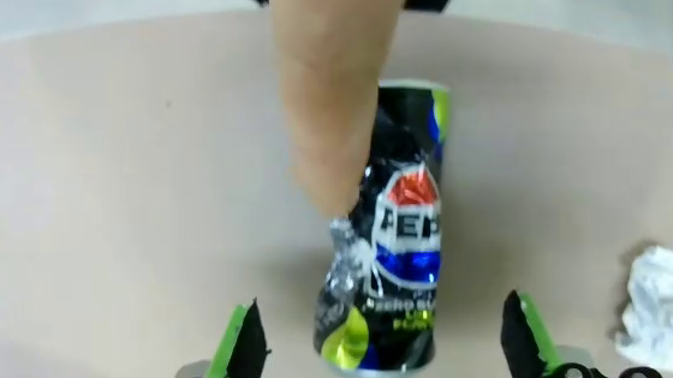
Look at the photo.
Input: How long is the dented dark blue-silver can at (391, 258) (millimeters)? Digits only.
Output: 103
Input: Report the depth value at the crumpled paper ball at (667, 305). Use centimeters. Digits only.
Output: 16
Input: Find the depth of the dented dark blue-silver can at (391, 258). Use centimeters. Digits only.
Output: 15
